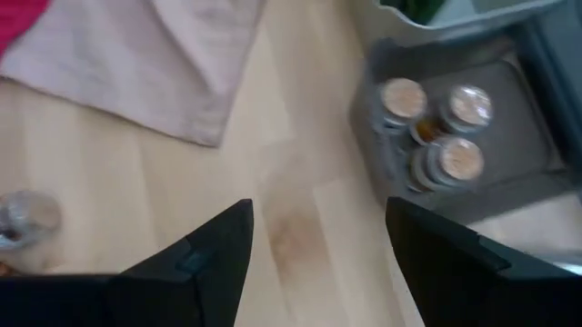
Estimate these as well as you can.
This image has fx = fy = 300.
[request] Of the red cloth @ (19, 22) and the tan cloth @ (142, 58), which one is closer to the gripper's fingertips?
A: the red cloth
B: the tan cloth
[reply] B: the tan cloth
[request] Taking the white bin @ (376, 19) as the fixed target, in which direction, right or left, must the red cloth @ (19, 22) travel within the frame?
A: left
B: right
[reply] B: right
